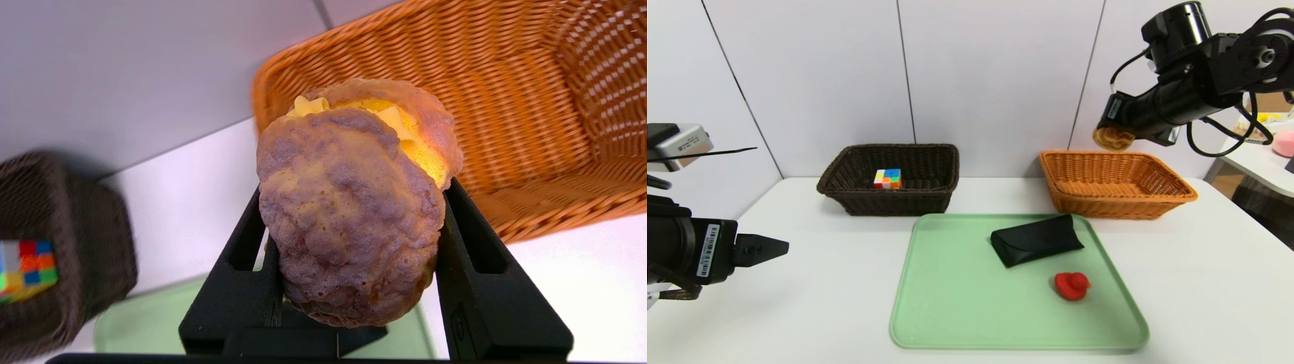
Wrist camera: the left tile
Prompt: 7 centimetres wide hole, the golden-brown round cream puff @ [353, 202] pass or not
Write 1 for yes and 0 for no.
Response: 1

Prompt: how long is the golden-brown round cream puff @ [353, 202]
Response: about 7.8 centimetres

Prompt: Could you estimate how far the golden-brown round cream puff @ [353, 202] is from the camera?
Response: about 8.2 centimetres

